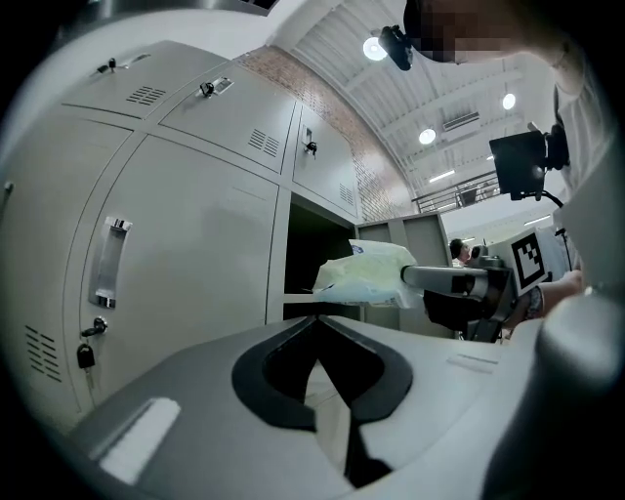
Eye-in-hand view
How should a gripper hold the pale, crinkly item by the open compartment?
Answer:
Gently but firmly, without tearing it
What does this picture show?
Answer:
A wide-angle view from a gripper shows grey metal lockers, one of them open with a pale plastic bag held in front of it, and people in a bright room with a high ceiling.
Can you tell if the bag at [367, 275] is more than 9.4 inches away from the camera? Answer yes or no.
Answer:
no
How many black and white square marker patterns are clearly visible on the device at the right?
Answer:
One
How far does the camera sit from the point at [186, 206]?
Answer:
It's roughly 6 inches from the lens.
